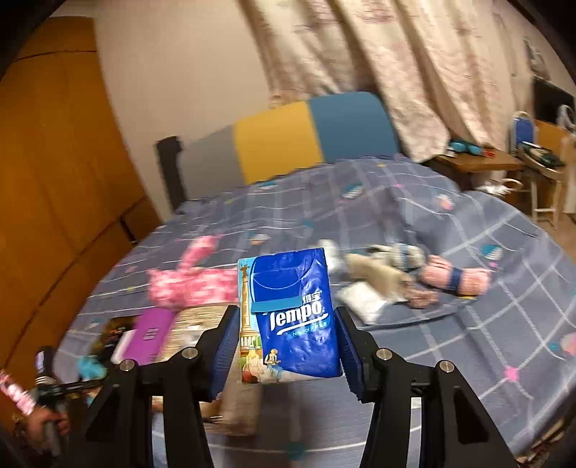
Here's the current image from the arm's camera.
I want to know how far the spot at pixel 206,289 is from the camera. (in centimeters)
33.1
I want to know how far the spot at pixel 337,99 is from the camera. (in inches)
33.1
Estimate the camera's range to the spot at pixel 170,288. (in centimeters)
39.9
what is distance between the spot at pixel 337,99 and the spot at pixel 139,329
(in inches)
43.7
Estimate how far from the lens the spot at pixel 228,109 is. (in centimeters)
106.0
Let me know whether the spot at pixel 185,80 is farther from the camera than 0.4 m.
yes
